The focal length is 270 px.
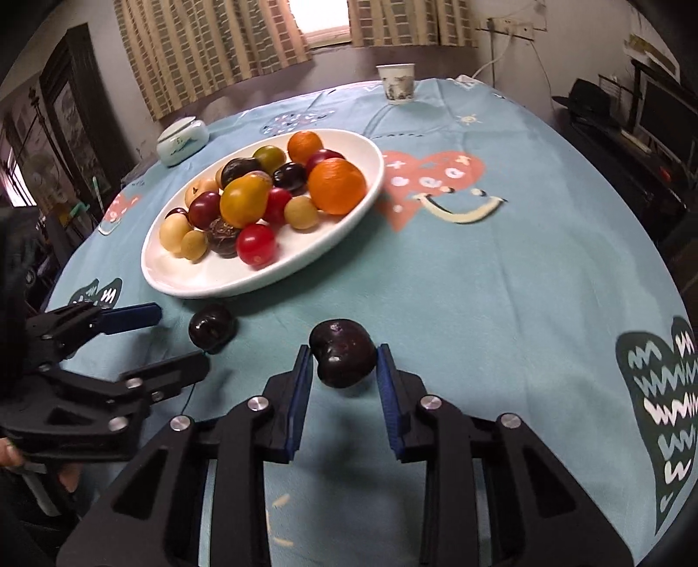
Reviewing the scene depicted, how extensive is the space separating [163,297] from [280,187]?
153 mm

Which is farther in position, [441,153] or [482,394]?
[441,153]

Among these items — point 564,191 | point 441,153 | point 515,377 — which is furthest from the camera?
point 441,153

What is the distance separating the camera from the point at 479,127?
283mm

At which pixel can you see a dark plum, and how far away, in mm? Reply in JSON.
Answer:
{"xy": [343, 358], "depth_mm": 108}

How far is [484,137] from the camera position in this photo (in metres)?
0.264

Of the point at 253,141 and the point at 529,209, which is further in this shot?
the point at 253,141

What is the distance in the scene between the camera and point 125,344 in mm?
183

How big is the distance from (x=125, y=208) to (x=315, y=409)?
578 millimetres

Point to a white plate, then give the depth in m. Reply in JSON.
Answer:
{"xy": [306, 257], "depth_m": 0.160}

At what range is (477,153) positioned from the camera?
246 millimetres

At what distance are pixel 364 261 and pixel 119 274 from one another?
321mm

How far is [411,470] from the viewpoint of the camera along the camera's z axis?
10.0cm

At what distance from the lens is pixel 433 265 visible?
6.77 inches

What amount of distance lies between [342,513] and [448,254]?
17.0 cm

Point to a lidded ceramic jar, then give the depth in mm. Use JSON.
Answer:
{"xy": [181, 136], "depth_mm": 444}

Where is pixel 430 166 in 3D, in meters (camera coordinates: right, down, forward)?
(0.087, -0.122, 0.246)

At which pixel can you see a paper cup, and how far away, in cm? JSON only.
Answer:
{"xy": [395, 84], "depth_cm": 38.2}

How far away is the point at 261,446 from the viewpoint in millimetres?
63

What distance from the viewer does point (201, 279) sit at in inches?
8.03

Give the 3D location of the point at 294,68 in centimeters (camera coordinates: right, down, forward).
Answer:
(-21.6, -92.4, 85.2)
